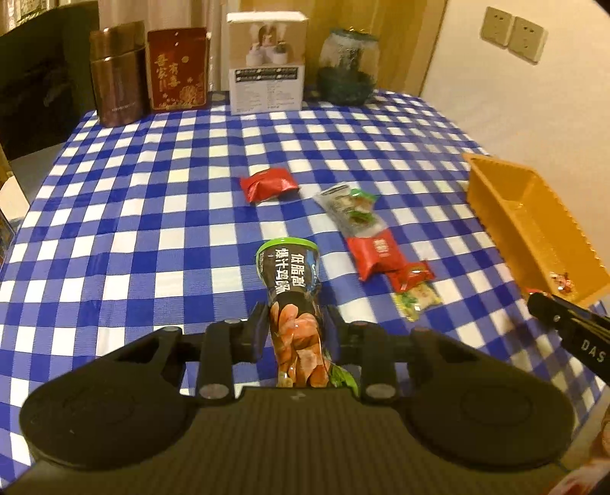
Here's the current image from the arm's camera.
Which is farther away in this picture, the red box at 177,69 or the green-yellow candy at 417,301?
the red box
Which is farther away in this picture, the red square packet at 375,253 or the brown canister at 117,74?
the brown canister
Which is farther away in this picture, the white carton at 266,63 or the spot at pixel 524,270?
the white carton at 266,63
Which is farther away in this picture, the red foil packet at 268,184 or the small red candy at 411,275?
the red foil packet
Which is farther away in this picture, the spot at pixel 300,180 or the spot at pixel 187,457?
the spot at pixel 300,180
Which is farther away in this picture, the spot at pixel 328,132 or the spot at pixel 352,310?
the spot at pixel 328,132
